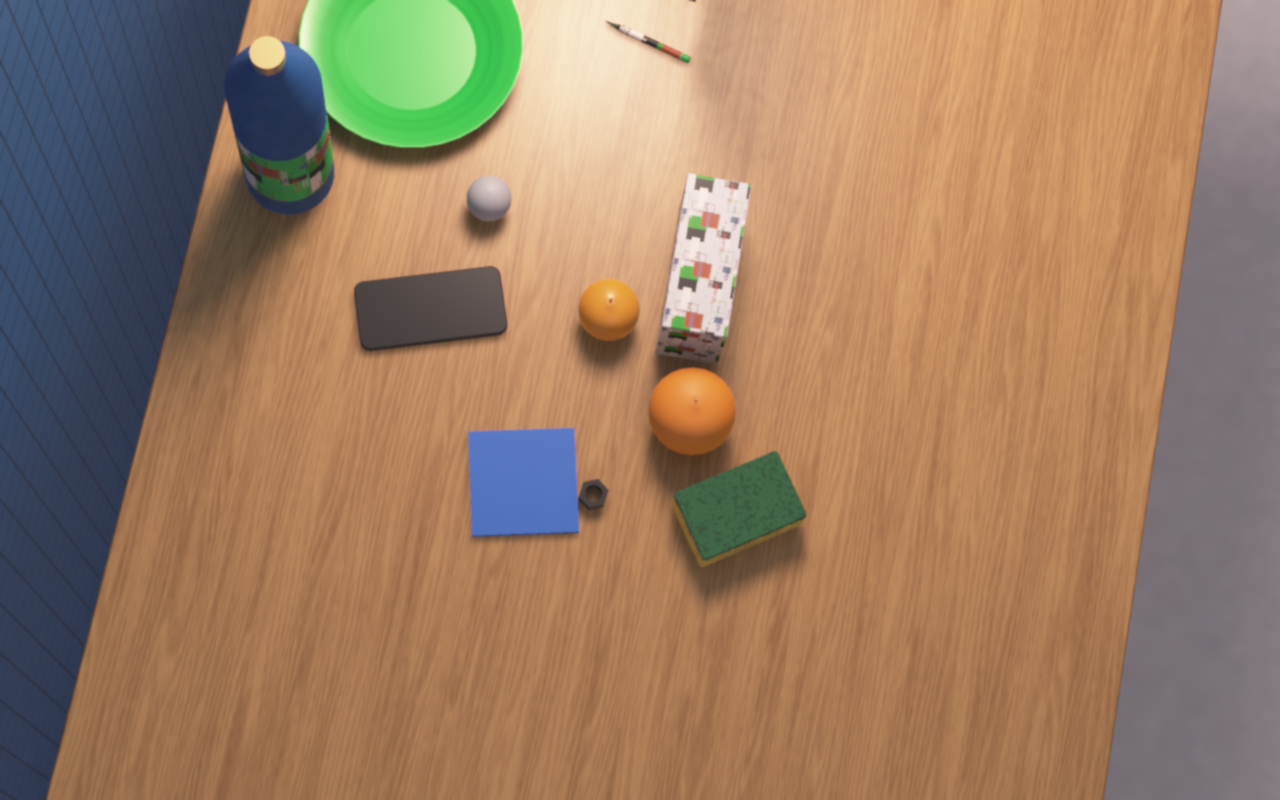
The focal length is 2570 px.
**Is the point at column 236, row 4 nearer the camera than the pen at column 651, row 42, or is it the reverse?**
the pen at column 651, row 42

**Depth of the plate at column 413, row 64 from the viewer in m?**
2.57 m

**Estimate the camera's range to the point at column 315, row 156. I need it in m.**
2.41 m

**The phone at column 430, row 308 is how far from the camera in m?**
2.50 m

